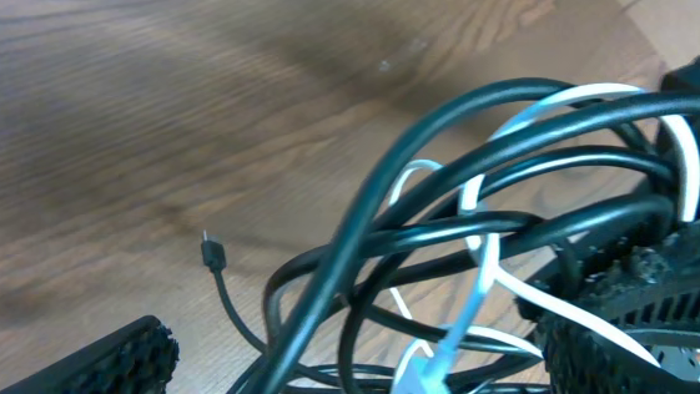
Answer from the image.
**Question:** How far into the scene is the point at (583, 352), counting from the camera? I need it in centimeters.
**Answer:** roughly 7.8 cm

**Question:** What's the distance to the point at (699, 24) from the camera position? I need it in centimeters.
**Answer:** roughly 64.6 cm

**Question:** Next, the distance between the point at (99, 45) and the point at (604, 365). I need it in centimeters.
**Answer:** roughly 41.3 cm

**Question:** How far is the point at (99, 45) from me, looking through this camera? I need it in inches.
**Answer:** roughly 13.7 in

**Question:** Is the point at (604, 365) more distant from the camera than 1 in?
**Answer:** yes

